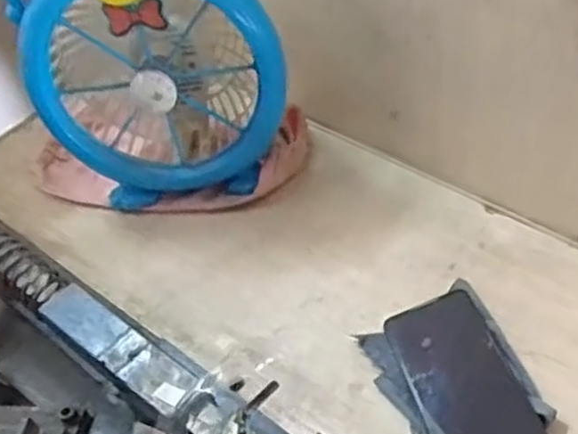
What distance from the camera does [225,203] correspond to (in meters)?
0.752

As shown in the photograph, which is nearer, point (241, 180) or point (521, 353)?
point (521, 353)

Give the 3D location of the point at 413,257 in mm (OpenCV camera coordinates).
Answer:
(117, 39, 653)

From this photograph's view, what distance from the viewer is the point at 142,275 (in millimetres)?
712

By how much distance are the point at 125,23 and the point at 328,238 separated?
260mm

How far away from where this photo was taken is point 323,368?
1.909 feet

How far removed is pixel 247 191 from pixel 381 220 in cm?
15.1

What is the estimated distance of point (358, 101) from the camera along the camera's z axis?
0.763m

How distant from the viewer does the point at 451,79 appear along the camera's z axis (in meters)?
0.648

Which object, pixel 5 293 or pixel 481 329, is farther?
pixel 5 293

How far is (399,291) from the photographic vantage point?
2.060 ft

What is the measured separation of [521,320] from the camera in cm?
58.2

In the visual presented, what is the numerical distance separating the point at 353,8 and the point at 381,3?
0.043 meters

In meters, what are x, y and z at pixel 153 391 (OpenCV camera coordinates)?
(-0.075, 0.099, 0.401)

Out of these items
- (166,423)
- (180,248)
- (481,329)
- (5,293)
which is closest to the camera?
(166,423)

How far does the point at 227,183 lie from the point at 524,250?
1.004 feet

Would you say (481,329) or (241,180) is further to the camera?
(241,180)

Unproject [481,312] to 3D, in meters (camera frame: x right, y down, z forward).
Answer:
(0.158, 0.078, 0.565)

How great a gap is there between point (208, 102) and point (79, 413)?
0.378 m

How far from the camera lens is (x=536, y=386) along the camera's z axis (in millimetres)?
530

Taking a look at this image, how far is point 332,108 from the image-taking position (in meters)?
0.800

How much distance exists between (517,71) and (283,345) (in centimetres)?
30.1

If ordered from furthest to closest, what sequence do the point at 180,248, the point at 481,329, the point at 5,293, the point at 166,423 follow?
the point at 180,248 → the point at 5,293 → the point at 481,329 → the point at 166,423
